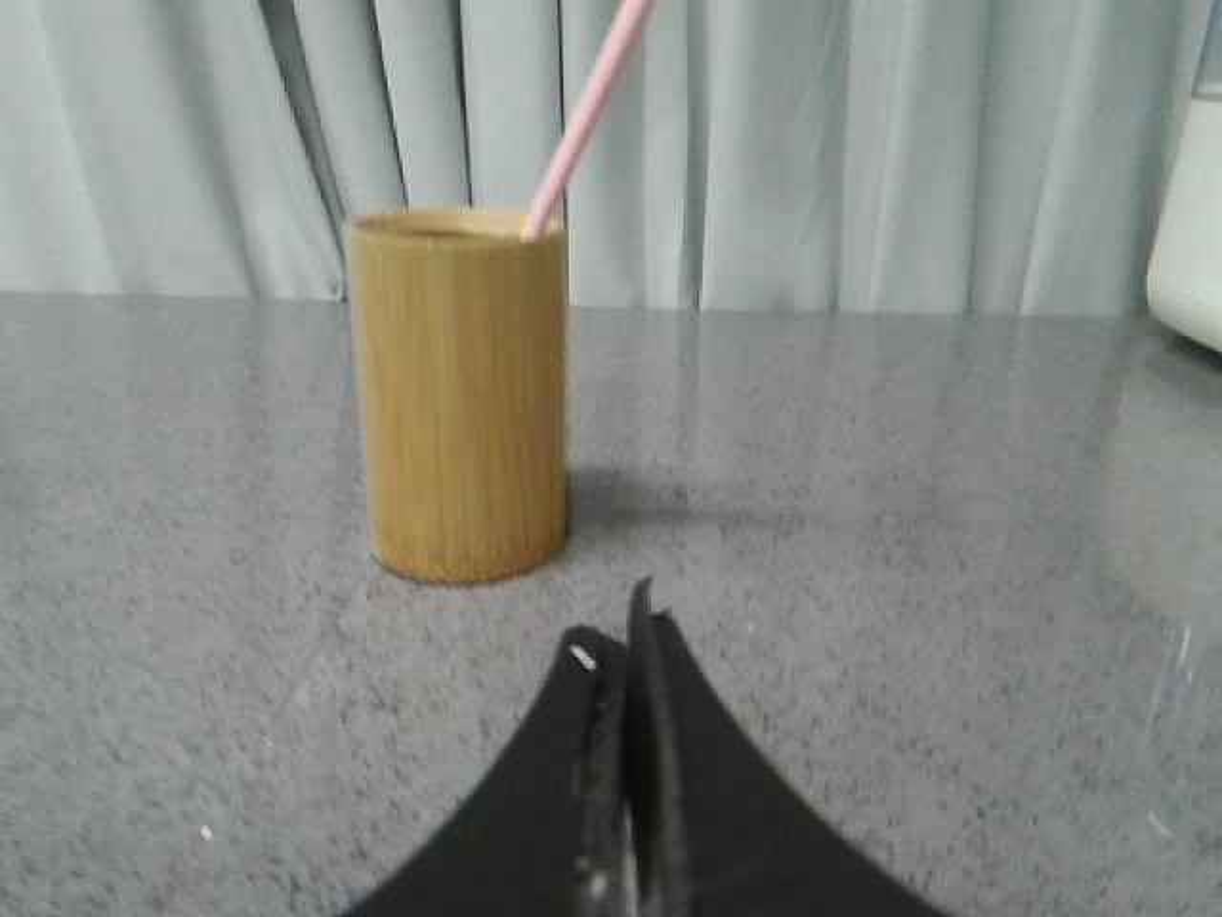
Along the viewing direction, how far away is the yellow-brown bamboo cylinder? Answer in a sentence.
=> The camera is 33.4 cm from the yellow-brown bamboo cylinder.
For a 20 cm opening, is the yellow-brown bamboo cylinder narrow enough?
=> Yes.
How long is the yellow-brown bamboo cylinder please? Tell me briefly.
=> Looks like 15.1 cm.
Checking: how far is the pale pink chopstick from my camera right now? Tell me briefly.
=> Estimated at 32.1 cm.
